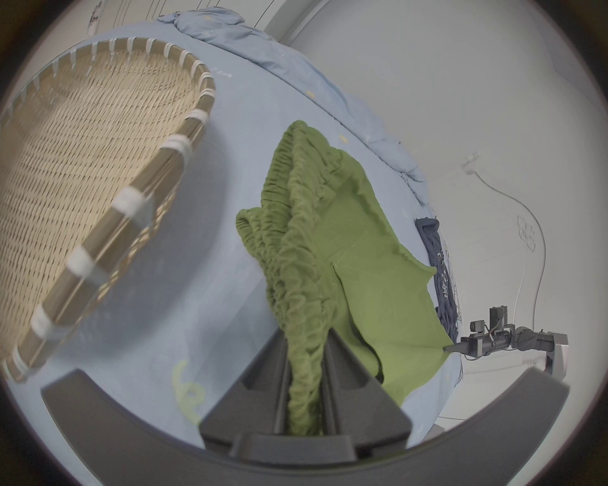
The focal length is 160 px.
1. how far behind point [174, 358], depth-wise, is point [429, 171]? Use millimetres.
About 1049 mm
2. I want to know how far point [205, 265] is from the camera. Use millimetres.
About 112 mm
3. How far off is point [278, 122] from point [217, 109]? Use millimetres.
About 105 mm
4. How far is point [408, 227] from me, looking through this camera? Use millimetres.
About 463 mm
